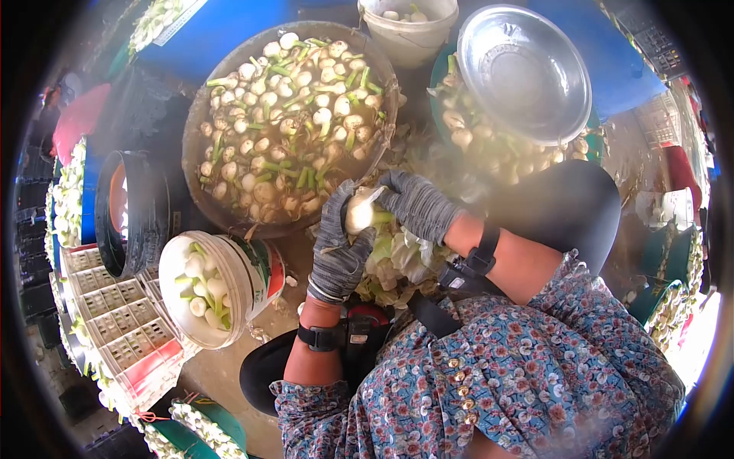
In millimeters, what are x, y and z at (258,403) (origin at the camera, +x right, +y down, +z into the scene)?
(-190, 292, 293)

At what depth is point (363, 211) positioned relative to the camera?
0.306m

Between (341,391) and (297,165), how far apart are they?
0.481 meters

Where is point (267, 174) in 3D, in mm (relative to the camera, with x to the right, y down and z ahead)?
(-249, -146, 527)

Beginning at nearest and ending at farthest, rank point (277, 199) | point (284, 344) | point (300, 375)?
point (300, 375), point (284, 344), point (277, 199)

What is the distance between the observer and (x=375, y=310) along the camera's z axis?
61.9 cm

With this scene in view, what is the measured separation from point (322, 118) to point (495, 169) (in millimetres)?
424

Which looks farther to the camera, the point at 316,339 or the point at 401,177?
the point at 401,177

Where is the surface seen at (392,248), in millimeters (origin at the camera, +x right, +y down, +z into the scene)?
(48, 30, 480)

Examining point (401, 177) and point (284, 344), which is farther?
point (284, 344)

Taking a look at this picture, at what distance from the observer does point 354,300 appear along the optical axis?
64.9 cm

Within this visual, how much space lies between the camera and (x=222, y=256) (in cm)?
42.0

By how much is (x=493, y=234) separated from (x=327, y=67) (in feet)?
1.805

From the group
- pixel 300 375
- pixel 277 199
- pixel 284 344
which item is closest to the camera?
pixel 300 375

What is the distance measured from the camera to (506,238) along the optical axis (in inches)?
9.82

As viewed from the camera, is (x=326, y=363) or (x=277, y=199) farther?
(x=277, y=199)

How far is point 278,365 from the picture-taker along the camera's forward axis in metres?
0.336

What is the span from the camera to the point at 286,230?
1.745 ft

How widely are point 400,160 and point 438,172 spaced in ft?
0.354

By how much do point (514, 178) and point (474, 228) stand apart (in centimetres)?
32.2

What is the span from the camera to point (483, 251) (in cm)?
25.8

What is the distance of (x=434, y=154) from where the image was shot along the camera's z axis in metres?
0.607

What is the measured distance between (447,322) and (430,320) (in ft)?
0.076
